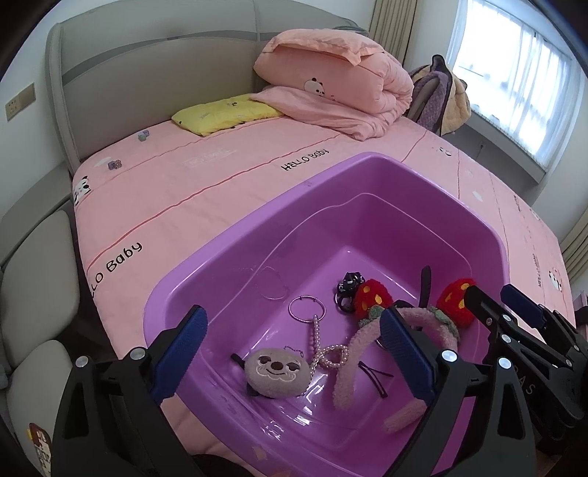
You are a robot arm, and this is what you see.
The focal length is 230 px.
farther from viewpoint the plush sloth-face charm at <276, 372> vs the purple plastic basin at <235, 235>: The plush sloth-face charm.
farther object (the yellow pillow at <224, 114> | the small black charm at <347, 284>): The yellow pillow.
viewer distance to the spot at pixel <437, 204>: 28.0 cm.
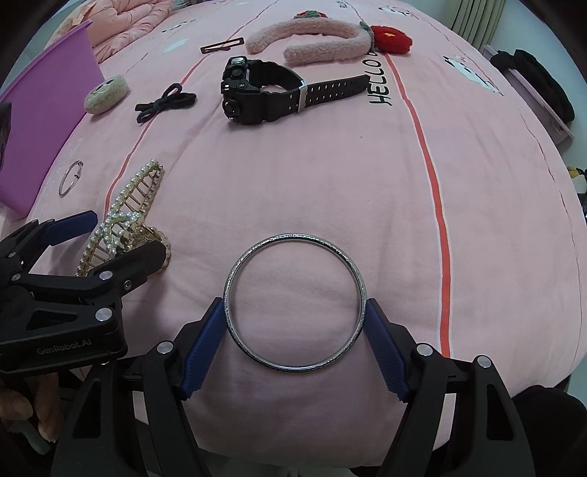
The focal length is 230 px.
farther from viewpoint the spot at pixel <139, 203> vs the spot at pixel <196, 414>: The spot at pixel <139, 203>.
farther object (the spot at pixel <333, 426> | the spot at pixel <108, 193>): The spot at pixel <108, 193>.
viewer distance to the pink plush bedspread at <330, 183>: 12.9 cm.
